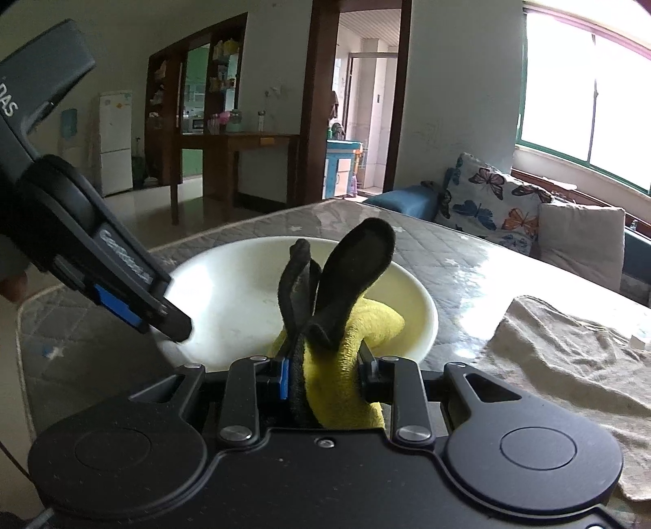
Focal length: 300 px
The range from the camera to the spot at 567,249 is 1.238 m.
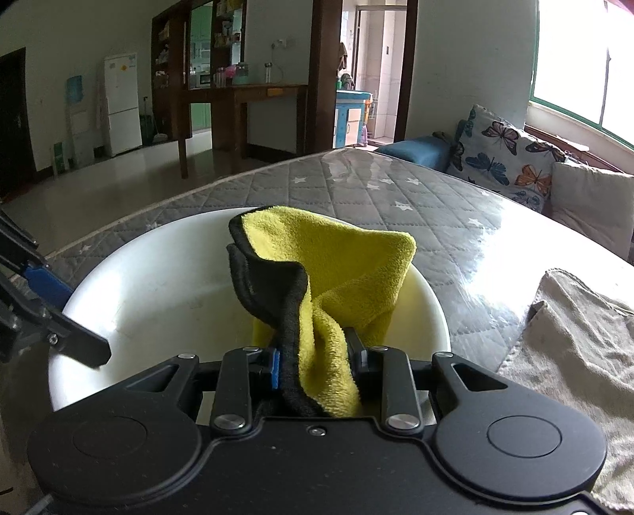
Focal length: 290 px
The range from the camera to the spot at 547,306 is 0.188 m.
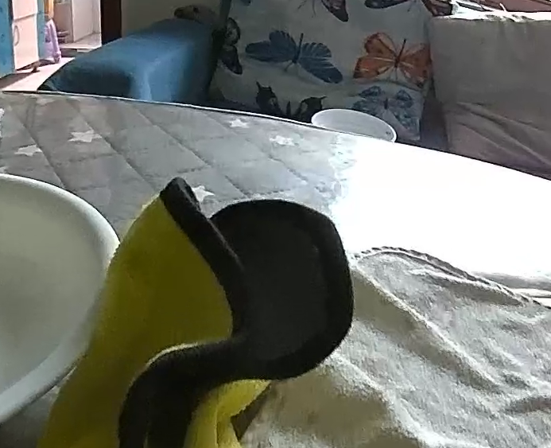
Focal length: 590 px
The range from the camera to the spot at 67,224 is 0.274 m.
